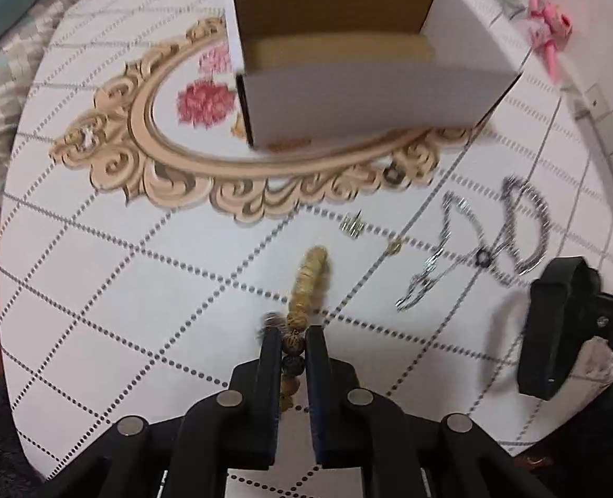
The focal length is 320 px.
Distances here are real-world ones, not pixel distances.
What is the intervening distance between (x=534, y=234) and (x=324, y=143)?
0.177 meters

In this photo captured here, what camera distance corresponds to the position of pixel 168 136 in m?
0.204

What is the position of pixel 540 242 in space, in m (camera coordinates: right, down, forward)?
(0.185, -0.005, 0.205)

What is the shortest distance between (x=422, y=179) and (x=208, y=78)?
0.578 ft

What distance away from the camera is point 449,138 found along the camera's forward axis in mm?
219

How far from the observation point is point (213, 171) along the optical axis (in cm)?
19.9

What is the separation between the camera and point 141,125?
0.672 ft

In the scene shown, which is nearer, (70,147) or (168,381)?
(168,381)

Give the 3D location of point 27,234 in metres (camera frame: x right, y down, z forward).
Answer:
(-0.215, -0.012, 0.179)

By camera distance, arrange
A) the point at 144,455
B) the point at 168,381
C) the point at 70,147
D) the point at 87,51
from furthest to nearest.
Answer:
the point at 87,51
the point at 70,147
the point at 168,381
the point at 144,455

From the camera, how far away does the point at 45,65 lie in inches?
8.59

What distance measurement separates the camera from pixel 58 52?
0.223 metres

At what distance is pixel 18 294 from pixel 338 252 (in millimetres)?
238

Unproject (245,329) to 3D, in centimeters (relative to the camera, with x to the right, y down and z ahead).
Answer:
(-3.5, 4.6, 17.9)

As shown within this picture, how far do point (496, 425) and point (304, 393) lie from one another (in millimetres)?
141

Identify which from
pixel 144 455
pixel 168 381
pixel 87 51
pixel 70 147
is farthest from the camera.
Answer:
pixel 87 51

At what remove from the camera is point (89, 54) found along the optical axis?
222mm

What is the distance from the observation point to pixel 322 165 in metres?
0.205

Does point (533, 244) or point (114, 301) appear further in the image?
point (533, 244)

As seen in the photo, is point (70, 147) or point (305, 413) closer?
point (305, 413)

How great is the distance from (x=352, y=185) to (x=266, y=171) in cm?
5.6

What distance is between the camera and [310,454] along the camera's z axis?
164 millimetres

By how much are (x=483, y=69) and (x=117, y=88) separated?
0.274m
